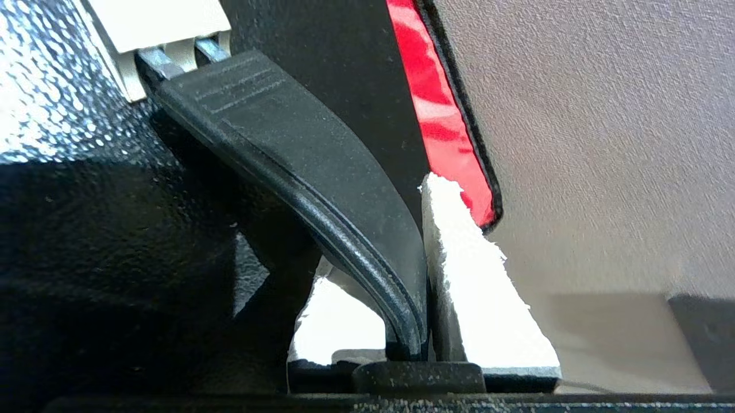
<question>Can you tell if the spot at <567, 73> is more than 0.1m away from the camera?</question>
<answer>yes</answer>
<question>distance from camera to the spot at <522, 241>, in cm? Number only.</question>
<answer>38.5</answer>
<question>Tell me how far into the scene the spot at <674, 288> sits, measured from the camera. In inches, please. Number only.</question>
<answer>13.0</answer>
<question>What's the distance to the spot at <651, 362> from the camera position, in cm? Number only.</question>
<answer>42.9</answer>
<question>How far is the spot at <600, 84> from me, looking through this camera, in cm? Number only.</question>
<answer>23.6</answer>
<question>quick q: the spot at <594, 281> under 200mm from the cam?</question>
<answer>no</answer>
